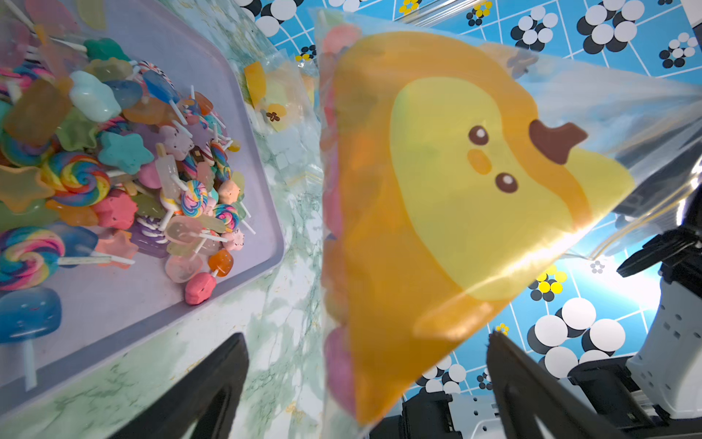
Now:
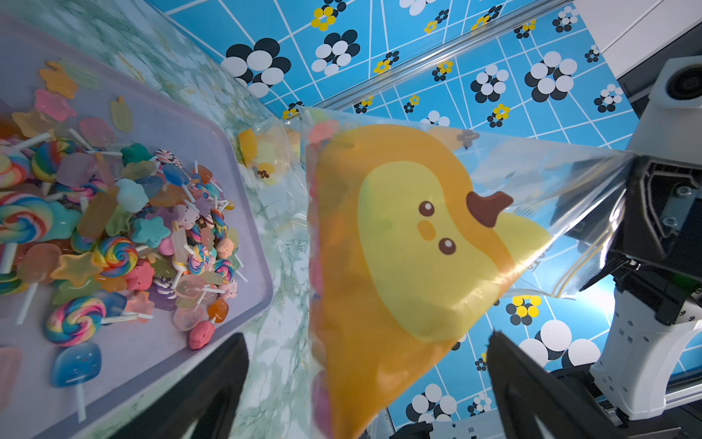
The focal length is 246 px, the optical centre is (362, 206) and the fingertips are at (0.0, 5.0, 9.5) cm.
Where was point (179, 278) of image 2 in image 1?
[169, 219]
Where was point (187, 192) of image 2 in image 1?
[176, 112]
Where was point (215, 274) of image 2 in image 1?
[217, 220]
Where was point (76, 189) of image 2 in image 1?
[8, 73]
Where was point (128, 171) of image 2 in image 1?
[91, 67]
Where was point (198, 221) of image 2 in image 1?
[193, 153]
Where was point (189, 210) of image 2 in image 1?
[179, 135]
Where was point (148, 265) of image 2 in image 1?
[128, 198]
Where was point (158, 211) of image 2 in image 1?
[137, 129]
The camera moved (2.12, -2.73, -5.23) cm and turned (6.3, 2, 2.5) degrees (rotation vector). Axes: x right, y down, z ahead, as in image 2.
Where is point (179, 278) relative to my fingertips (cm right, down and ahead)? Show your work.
Match in image 1: (169, 219)
Lens distortion: small
With the camera's turn undone = (169, 219) rotated by (-6.3, -2, -2.5) degrees = (153, 256)
Parallax in x = 153 − 179 = -26 px
Pixels from centre = 153 − 362 = -209 px
Depth = (focal length × move right − pixels from centre × move ahead) ÷ parallax = (246 × 2.12 − (-209) × (-5.23)) ÷ (-26) = (521.52 − 1093.07) ÷ (-26) = -571.55 ÷ (-26) = 22.0 cm
Right of the camera ≈ -16.4 cm
Down from the camera ≈ 6.1 cm
Offset = (right, down, depth) − fingertips = (-16.4, 6.1, 22.0) − (0.0, 5.0, 9.5) = (-16.4, 1.1, 12.5) cm
Between the fingers? no
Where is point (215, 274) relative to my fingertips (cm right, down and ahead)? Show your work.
Match in image 1: (217, 220)
Lens distortion: small, but non-square pixels can throw off triangulation
Depth ≈ 26.6 cm
Right of the camera ≈ -15.9 cm
Down from the camera ≈ 6.9 cm
Offset = (right, down, depth) − fingertips = (-15.9, 6.9, 26.6) − (0.0, 5.0, 9.5) = (-15.9, 1.9, 17.1) cm
Between the fingers? no
